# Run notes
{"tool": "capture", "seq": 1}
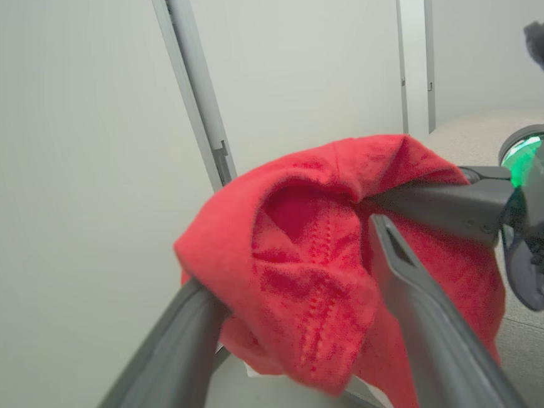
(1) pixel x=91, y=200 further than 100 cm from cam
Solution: nope
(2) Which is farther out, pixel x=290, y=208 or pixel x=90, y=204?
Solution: pixel x=90, y=204
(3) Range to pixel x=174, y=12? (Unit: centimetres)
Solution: 58.8
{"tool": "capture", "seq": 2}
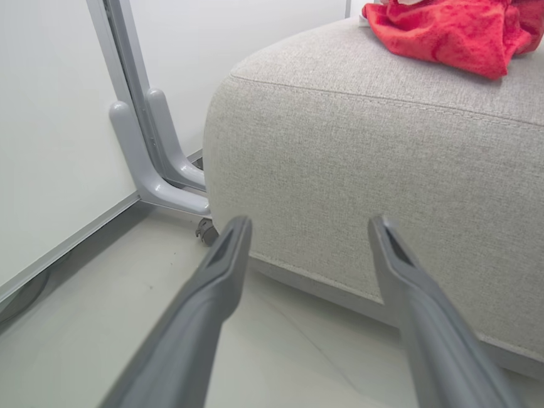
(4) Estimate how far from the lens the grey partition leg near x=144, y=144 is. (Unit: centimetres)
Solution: 60.5
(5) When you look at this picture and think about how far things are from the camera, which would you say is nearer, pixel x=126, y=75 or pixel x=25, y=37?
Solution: pixel x=25, y=37
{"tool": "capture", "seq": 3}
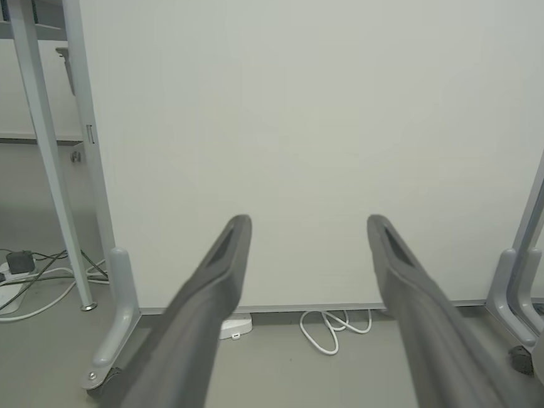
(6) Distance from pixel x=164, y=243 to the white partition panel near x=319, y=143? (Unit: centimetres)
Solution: 41.0
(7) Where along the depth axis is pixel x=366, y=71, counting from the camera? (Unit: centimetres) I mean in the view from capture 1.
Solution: 110.6
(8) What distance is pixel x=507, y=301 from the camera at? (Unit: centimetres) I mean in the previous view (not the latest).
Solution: 24.3
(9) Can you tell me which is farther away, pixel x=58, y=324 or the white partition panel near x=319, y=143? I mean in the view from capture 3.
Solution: pixel x=58, y=324
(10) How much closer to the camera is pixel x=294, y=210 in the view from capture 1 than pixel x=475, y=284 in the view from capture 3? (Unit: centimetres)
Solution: 64.7
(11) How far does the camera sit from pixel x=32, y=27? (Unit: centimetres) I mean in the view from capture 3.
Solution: 73.4
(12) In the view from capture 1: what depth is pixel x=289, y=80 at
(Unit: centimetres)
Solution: 82.0
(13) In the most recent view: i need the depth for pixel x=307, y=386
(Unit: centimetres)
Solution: 65.6
